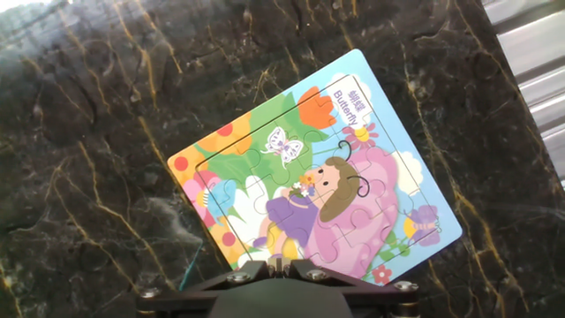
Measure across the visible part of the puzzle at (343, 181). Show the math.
Real size ≈ 14.6 cm
Edges: (223, 253), (411, 142)
Size in the image = sqrt((411 - 223)^2 + (253 - 142)^2) = 218 px
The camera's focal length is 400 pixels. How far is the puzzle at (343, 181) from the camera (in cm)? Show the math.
Depth = focal length * real size / size in the image = 400 * 14.6 / 218 = 26.8 cm
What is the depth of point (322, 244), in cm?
26.8
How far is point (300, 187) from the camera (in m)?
0.266
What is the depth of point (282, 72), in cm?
26.7
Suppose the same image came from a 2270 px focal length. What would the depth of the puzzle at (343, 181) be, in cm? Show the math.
Depth = focal length * real size / size in the image = 2270 * 14.6 / 218 = 152.0 cm
